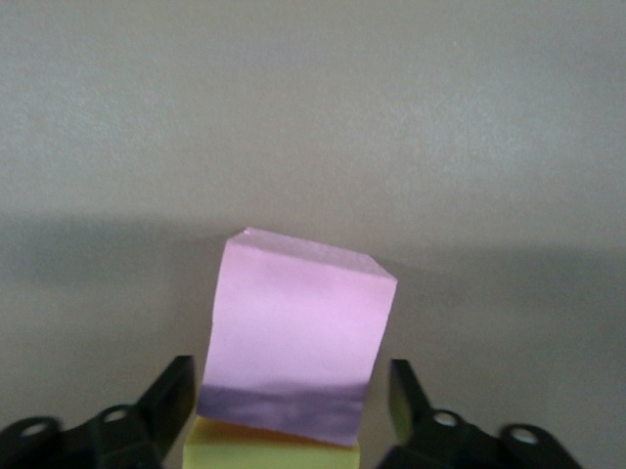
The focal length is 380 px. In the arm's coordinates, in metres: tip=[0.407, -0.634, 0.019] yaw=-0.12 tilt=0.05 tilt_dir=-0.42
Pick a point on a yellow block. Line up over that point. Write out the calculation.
Yellow block: pixel (275, 451)
Where the gripper would land: (292, 381)
Error right in the picture ≈ -0.006 m
Error up in the picture ≈ -0.010 m
Picture right, in the arm's axes = (cos(yaw), sin(yaw)) = (cos(-0.12), sin(-0.12)) = (0.993, -0.120)
Picture up, in the arm's axes = (-sin(yaw), cos(yaw)) = (0.120, 0.993)
Move = error right × picture right + error up × picture up = -0.006 × (0.993, -0.120) + (-0.010) × (0.120, 0.993) = (-0.007, -0.009) m
Target = tip + move = (0.407, -0.634) + (-0.007, -0.009) = (0.400, -0.643) m
Distance to move = √((-0.007)² + (-0.009)²) = 0.011 m
Already lined up (within 0.02 m)? 0.011 < 0.02, so yes
